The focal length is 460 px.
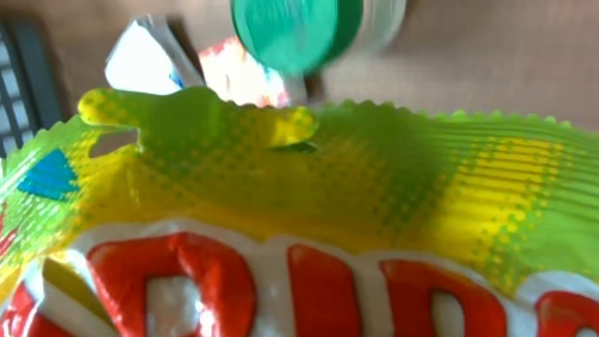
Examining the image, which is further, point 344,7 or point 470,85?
point 470,85

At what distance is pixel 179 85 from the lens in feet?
1.213

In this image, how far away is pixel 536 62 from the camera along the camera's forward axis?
24.2cm

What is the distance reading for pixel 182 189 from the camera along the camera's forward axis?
8.0cm

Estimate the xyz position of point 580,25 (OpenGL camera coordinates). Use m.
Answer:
(0.138, 0.070, -0.226)

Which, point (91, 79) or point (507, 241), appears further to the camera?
point (91, 79)

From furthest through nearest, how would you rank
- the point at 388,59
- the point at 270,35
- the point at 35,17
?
the point at 35,17 > the point at 388,59 > the point at 270,35

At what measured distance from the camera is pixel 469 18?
253 mm

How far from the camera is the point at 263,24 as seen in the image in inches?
9.03

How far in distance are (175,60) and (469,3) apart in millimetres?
229

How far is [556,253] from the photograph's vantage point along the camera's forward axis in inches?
3.17

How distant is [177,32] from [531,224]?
1.187ft

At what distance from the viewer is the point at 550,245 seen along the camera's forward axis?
0.266 feet

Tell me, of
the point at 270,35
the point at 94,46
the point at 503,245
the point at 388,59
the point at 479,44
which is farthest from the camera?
the point at 94,46

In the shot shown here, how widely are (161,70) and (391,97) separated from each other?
7.65 inches

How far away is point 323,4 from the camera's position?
0.680 ft

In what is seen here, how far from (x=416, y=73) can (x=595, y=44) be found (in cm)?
9.1

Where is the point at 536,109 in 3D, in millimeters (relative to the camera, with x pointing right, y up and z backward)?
(128, 32, -250)

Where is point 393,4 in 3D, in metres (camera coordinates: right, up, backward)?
(0.052, 0.090, -0.250)

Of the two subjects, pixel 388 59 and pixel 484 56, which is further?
pixel 388 59

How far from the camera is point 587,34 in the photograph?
0.226 m
